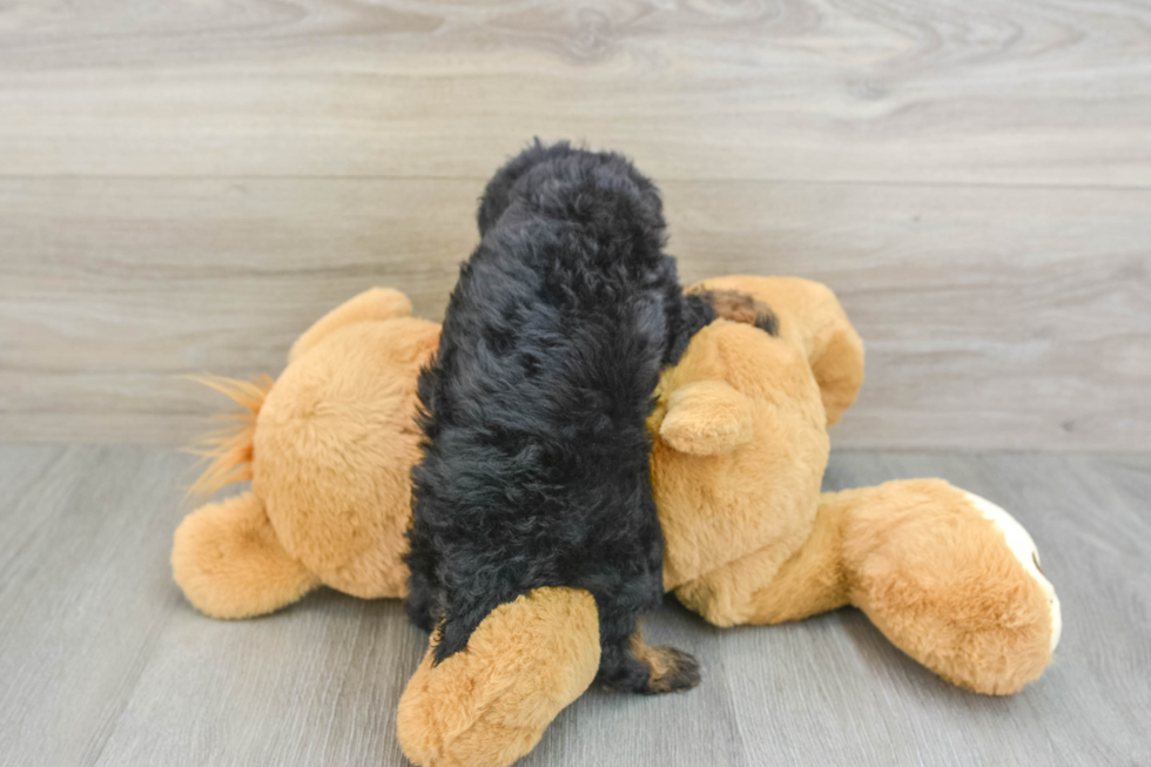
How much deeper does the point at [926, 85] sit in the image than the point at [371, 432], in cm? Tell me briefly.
Estimated 12.1 cm.
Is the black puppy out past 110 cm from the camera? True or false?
false
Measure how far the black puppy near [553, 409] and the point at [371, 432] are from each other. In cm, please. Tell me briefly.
It's about 15.7 cm.
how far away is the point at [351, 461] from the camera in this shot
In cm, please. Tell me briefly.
63.6 cm.
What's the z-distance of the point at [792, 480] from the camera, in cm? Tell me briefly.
About 62.4 cm from the camera.
